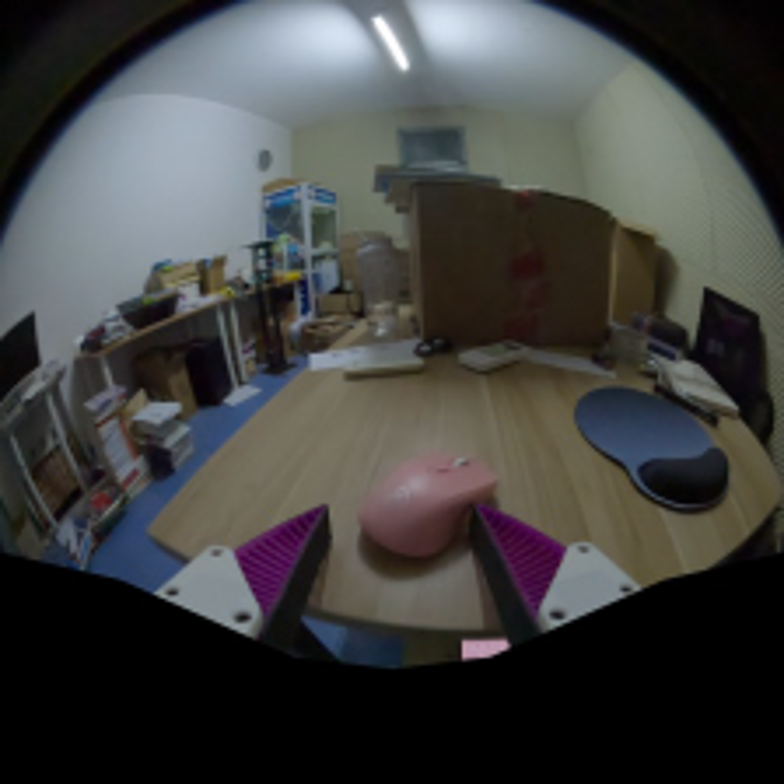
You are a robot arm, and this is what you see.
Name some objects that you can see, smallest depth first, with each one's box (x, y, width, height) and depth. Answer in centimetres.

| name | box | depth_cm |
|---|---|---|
| pink computer mouse | [357, 452, 140, 104] | 17.3 |
| cardboard box | [410, 182, 202, 164] | 50.1 |
| clear plastic bottle | [357, 238, 42, 102] | 60.9 |
| stack of books | [133, 402, 59, 78] | 125.1 |
| cardboard box | [133, 346, 63, 74] | 158.7 |
| cardboard box | [147, 262, 53, 28] | 170.8 |
| black computer tower | [186, 336, 45, 70] | 188.1 |
| cardboard box | [200, 256, 28, 38] | 204.1 |
| white shelving unit | [262, 182, 78, 136] | 287.0 |
| cardboard box | [315, 290, 49, 28] | 309.6 |

